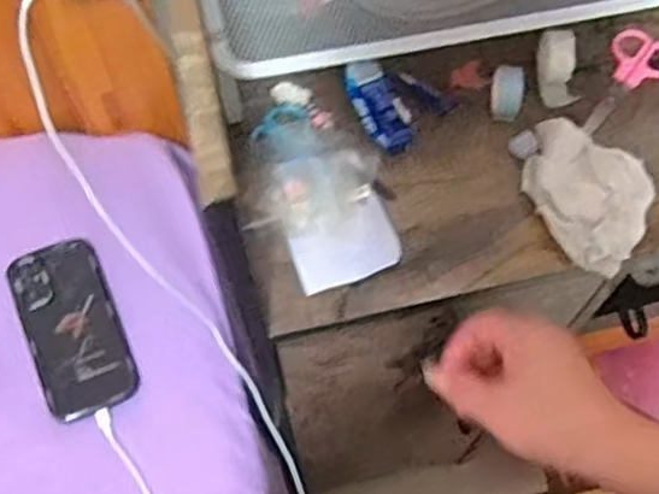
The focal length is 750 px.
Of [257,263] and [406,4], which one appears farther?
[406,4]

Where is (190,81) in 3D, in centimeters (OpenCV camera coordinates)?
(-6.5, -7.7, 35.4)

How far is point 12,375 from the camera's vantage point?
703mm

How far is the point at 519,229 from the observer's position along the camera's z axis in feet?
1.737

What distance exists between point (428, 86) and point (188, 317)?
1.044 ft

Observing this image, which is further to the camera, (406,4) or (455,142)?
(406,4)

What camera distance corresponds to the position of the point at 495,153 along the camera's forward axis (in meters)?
0.559

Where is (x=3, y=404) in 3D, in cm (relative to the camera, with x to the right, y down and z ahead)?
(-29.5, 14.2, 69.1)

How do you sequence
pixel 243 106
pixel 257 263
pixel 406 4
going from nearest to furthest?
pixel 257 263 < pixel 243 106 < pixel 406 4

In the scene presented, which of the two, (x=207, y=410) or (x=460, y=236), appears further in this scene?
(x=207, y=410)

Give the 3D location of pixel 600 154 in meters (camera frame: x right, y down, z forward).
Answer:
(0.192, -0.065, 0.529)

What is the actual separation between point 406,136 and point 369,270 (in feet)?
0.345

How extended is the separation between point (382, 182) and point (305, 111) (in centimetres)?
8.4

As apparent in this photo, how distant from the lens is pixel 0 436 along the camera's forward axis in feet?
2.225

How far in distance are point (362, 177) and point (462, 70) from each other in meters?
0.127

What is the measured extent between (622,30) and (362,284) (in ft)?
1.006

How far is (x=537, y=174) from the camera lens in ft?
1.725

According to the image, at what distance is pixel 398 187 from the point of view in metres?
0.546

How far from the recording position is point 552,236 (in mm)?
522

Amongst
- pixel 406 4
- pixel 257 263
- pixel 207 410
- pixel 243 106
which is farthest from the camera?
pixel 207 410

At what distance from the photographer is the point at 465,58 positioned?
0.586m

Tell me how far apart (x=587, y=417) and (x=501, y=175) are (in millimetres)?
212

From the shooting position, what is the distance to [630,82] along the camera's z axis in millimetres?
585
